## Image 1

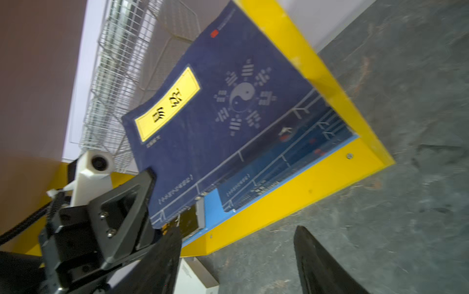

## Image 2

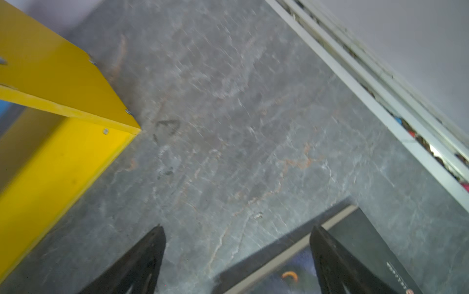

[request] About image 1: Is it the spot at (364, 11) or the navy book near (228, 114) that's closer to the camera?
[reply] The navy book near (228, 114), it seems.
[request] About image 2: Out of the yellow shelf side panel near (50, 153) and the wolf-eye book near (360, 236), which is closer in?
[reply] Looks like the wolf-eye book.
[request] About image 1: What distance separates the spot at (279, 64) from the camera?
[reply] The spot at (279, 64) sits about 0.128 meters away.
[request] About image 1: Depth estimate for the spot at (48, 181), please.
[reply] I'd say 0.345 meters.
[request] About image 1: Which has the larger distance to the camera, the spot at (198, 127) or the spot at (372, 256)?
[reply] The spot at (372, 256), by depth.
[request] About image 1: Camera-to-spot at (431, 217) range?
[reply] The spot at (431, 217) sits about 0.202 meters away.
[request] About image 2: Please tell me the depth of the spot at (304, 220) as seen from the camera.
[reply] That's 0.200 meters.
